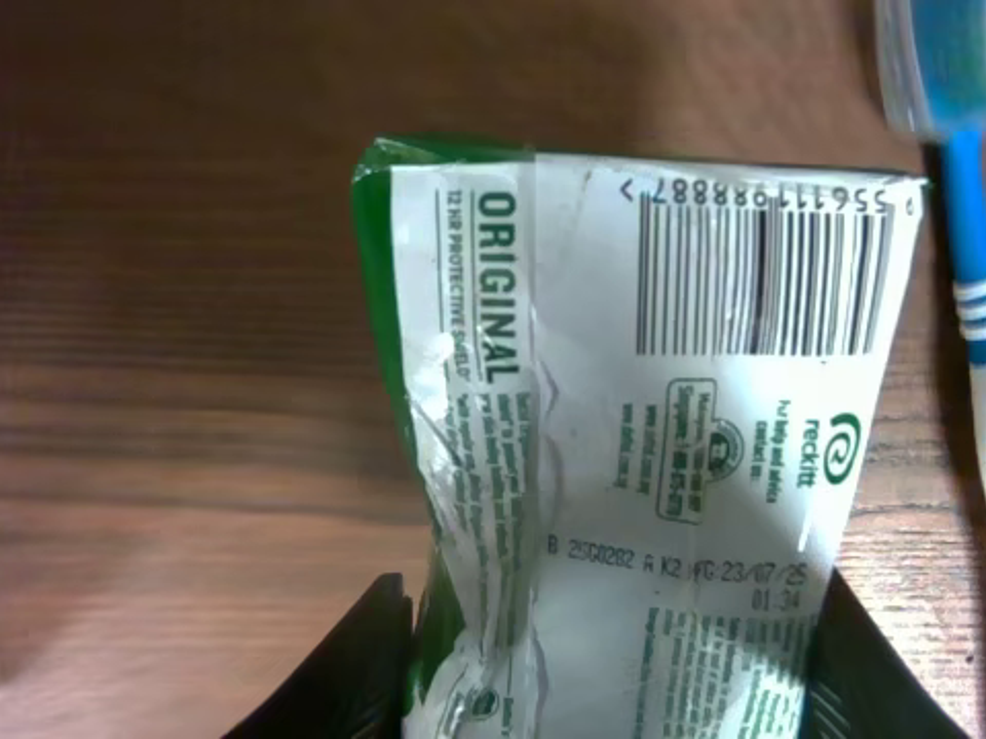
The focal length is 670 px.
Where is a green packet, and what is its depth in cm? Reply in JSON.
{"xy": [639, 306], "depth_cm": 6.0}
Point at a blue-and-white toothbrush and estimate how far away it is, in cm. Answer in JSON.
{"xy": [976, 54], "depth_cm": 9.8}
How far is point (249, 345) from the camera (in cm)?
12.5
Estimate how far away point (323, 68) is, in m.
0.115
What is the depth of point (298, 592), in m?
0.134
